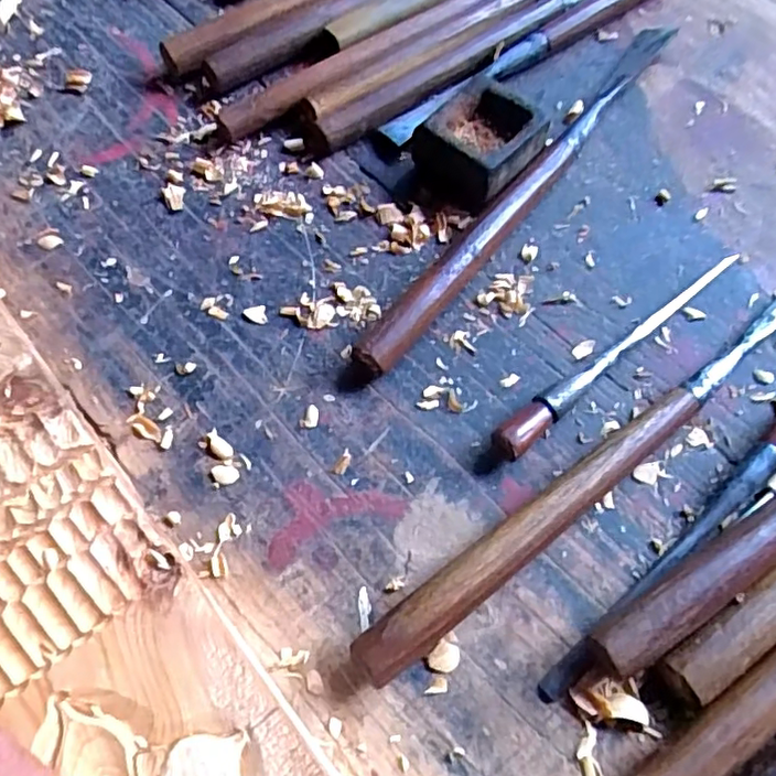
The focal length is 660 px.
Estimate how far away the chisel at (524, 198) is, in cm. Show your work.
Edges: (675, 28), (359, 370)
Physical span ≈ 22.3 cm
Apparent span = √((675 - 359)² + (370 - 28)²) = 466 px
Depth = focal length × physical span / apparent span = 660 × 22.3 / 466 = 31.6 cm
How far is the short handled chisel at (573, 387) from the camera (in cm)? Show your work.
Edges: (504, 459), (734, 254)
Physical span ≈ 13.0 cm
Apparent span = √((734 - 504)² + (459 - 254)²) = 308 px
Depth = focal length × physical span / apparent span = 660 × 13.0 / 308 = 27.9 cm
